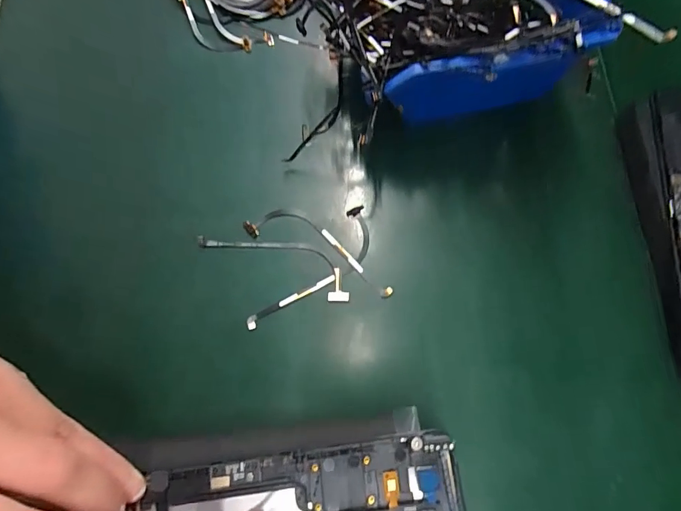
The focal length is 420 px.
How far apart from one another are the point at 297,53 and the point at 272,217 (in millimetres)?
120

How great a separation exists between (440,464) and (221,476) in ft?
0.297

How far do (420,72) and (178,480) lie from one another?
0.201 m

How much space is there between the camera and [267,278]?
0.229 metres

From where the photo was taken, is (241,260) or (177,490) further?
(241,260)

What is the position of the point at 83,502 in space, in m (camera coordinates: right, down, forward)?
(-0.086, 0.083, 0.146)

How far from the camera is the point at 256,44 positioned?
0.271 metres

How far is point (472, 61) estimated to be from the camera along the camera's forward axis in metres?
0.183

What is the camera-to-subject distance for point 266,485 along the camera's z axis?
174 mm

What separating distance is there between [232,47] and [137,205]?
0.383ft

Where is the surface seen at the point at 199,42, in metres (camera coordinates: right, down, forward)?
(-0.090, -0.136, 0.273)

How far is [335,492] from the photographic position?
6.79 inches

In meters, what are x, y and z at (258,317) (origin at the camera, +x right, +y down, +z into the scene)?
(-0.043, 0.032, 0.221)

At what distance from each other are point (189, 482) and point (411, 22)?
0.754 ft

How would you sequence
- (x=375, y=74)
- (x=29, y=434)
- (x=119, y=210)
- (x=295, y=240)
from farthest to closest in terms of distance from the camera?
(x=119, y=210)
(x=295, y=240)
(x=375, y=74)
(x=29, y=434)

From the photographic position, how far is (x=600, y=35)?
0.184 meters

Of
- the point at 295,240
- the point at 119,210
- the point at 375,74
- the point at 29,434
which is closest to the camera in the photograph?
the point at 29,434

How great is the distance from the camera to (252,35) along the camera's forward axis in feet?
0.881

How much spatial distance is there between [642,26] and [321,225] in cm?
17.5

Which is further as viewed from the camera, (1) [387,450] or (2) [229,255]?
(2) [229,255]

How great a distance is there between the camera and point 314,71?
0.931 feet

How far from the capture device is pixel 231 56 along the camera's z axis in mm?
274

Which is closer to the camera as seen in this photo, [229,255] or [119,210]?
[229,255]
